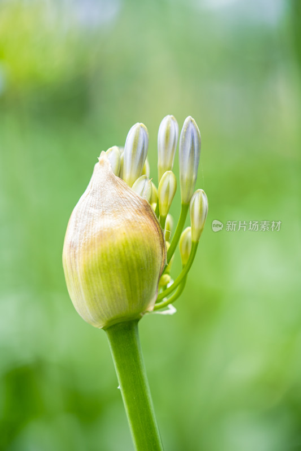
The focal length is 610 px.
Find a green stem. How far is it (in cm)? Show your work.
Pixel: (180, 274)
Edge pixels: (156, 304), (198, 242)
Apparent span = √((198 − 156)² + (304 − 242)²) = 75 px
Real span ≈ 2.2 cm
Depth = focal length × real span ÷ apparent span = 610 × 2.2 ÷ 75 = 17.9 cm
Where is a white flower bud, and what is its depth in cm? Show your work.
Pixel: (189, 158)
Edge pixels: (187, 203), (190, 116)
Apparent span = √((190 − 187)² + (203 − 116)²) = 87 px
Real span ≈ 2.7 cm
Depth = focal length × real span ÷ apparent span = 610 × 2.7 ÷ 87 = 18.9 cm
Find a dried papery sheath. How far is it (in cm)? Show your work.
Pixel: (112, 252)
Edge pixels: (103, 152), (115, 323)
Apparent span = √((115 − 103)² + (323 − 152)²) = 171 px
Real span ≈ 4.7 cm
Depth = focal length × real span ÷ apparent span = 610 × 4.7 ÷ 171 = 16.8 cm
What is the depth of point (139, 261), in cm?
16.4
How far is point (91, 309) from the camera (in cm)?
16.7
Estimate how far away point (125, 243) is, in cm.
16.2
